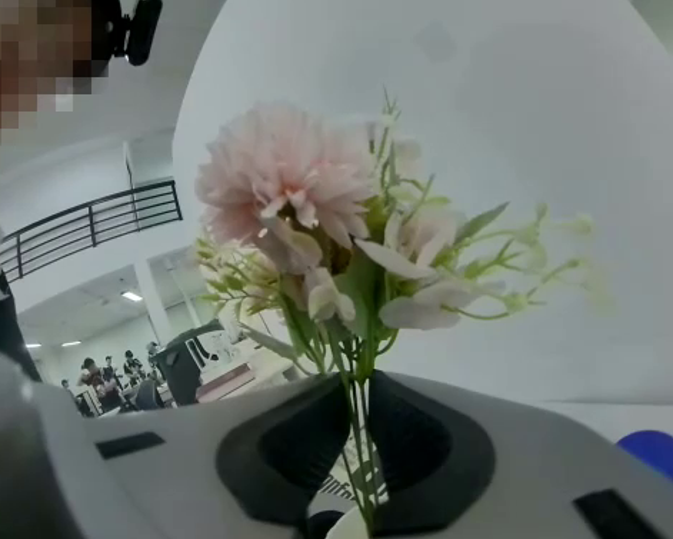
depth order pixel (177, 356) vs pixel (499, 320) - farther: pixel (177, 356)
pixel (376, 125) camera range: 28.6 cm
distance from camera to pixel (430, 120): 23.7 cm
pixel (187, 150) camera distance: 159.5 cm
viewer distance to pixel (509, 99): 15.7 cm
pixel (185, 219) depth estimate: 312.5 cm
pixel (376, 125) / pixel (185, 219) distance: 385.3 cm
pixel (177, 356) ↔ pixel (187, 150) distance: 178.6 cm
